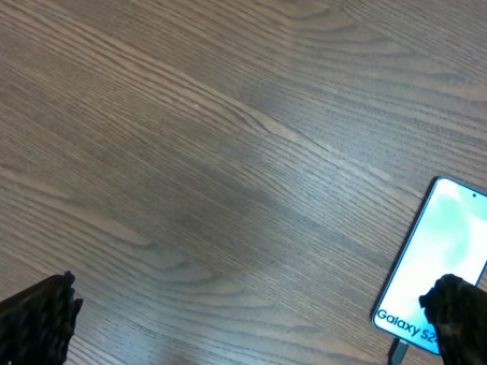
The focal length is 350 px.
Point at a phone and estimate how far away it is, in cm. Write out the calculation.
Position in the image: (461, 220)
Endpoints: (405, 341), (475, 190)
Size in pixels = √((475 − 405)² + (341 − 190)²) = 166 px
True size ≈ 15.8 cm
Depth = focal length × true size ÷ size in pixels = 350 × 15.8 ÷ 166 = 33.3 cm
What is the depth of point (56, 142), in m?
0.35
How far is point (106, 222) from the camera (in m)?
0.35
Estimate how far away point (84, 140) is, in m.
0.35
